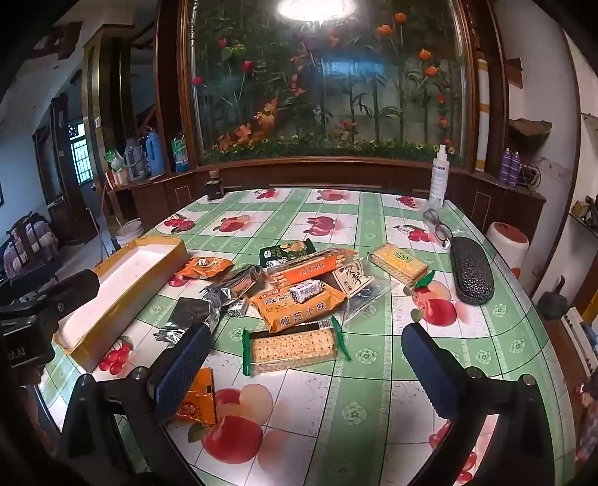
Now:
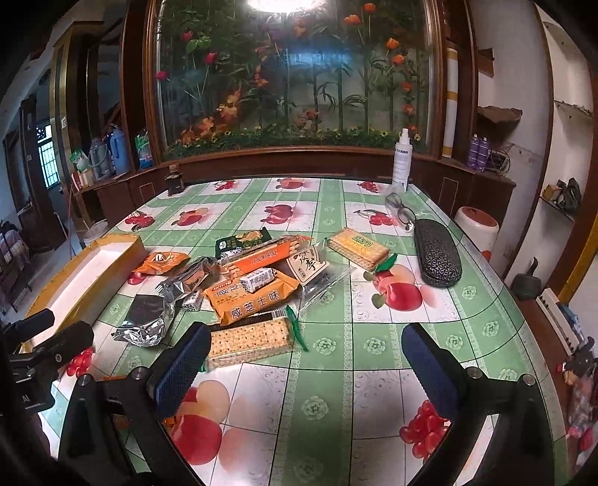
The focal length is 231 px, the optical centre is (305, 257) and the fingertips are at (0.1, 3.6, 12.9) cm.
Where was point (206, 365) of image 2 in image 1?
[250, 369]
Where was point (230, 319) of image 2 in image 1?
[279, 327]
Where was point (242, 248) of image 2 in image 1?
[288, 258]
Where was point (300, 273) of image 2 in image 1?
[346, 286]
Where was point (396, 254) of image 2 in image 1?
[434, 270]
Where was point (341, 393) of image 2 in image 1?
[379, 401]
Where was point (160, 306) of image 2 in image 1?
[206, 310]
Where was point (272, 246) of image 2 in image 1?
[319, 258]
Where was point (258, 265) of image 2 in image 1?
[306, 277]
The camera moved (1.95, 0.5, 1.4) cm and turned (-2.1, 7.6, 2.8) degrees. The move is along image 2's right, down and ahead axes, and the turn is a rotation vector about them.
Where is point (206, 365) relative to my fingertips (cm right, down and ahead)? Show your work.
Match in image 1: (250, 369)
Lens distortion: too large to triangulate
Estimated depth ≈ 19.4 cm
Right of the camera ≈ -9.7 cm
Down from the camera ≈ 10.6 cm
From the fingertips = (right, down, depth) - fingertips = (-9.7, 10.6, 19.4) - (0.1, 3.6, 12.9) = (-9.8, 7.0, 6.5) cm
Between the fingers? no
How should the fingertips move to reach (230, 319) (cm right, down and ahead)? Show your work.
Match in image 1: (279, 327)
Lens distortion: too large to triangulate
Estimated depth ≈ 21.6 cm
Right of the camera ≈ -7.4 cm
Down from the camera ≈ 6.2 cm
From the fingertips = (right, down, depth) - fingertips = (-7.4, 6.2, 21.6) - (0.1, 3.6, 12.9) = (-7.5, 2.6, 8.7) cm
Between the fingers? no
